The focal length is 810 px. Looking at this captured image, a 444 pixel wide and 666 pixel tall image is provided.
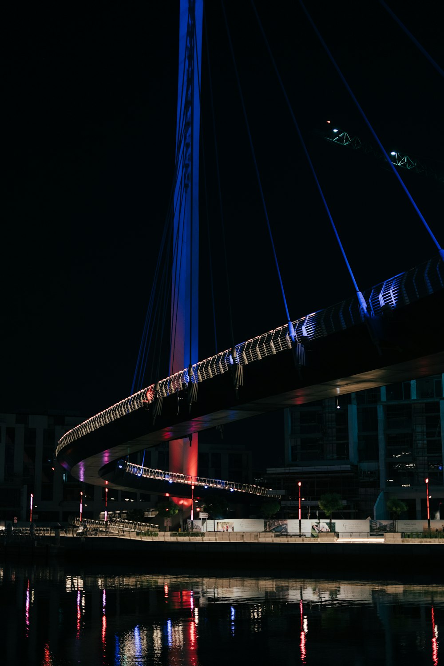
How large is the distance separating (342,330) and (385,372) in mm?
2308

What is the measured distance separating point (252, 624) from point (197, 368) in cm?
2306

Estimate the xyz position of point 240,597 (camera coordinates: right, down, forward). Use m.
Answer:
(0.64, 9.16, 27.86)

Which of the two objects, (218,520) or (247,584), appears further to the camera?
(218,520)

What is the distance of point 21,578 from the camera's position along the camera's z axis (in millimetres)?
38781

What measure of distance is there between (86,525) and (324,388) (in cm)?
3991

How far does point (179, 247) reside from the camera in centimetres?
6150

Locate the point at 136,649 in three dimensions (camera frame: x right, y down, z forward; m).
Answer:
(-1.91, 7.07, 18.02)

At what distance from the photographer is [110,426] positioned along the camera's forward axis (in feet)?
179

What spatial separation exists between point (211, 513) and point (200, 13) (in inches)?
1785

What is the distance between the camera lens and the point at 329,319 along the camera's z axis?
102 feet

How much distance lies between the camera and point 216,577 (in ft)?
120

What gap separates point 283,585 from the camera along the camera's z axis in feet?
105

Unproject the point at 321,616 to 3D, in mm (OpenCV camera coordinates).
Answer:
(2805, 8014, 22781)

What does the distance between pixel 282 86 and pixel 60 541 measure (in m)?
35.0

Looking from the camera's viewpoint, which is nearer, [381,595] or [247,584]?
[381,595]

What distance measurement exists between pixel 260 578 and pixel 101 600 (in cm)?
951

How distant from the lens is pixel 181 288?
61250mm

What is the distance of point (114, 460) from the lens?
216 ft

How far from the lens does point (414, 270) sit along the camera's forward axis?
26.3 metres

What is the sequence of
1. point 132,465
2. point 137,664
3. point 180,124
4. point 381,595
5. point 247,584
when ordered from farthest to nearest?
1. point 132,465
2. point 180,124
3. point 247,584
4. point 381,595
5. point 137,664

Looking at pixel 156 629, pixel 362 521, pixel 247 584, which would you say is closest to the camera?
pixel 156 629
